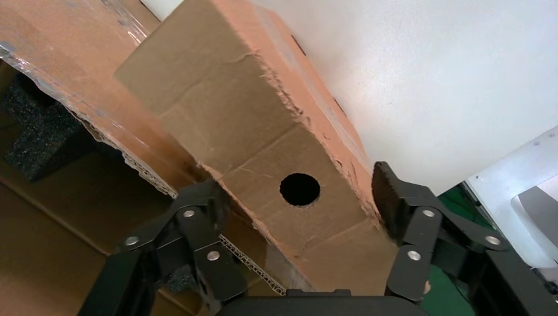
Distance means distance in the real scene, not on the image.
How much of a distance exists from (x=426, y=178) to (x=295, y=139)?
0.369 meters

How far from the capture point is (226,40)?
0.337 feet

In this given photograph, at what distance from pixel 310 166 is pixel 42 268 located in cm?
40.6

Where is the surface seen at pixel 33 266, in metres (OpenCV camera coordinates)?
(-0.301, 0.128, 0.346)

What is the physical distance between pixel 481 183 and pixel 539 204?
0.529 feet

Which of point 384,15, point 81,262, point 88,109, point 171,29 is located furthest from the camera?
point 81,262

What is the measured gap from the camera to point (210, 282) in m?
0.080

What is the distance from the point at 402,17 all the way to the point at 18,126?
486 millimetres

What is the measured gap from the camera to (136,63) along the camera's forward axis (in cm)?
10.8

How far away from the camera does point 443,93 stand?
34.9 centimetres

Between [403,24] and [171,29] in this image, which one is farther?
[403,24]

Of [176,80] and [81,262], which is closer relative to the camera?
[176,80]

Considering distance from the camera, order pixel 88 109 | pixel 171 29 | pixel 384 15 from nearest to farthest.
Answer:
pixel 171 29, pixel 88 109, pixel 384 15

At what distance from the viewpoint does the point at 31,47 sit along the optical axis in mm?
174

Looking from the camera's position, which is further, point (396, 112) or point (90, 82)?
point (396, 112)

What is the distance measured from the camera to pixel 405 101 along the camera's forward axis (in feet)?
1.169

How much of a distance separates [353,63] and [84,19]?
26.5cm

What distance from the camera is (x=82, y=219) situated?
0.414 m

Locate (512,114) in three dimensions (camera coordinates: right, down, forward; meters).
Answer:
(0.296, -0.060, 0.360)

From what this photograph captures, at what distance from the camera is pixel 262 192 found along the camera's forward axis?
12.8cm

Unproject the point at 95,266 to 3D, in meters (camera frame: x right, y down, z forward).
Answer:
(-0.258, 0.147, 0.397)

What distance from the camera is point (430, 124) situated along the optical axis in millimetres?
371

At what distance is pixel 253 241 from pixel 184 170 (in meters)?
0.079
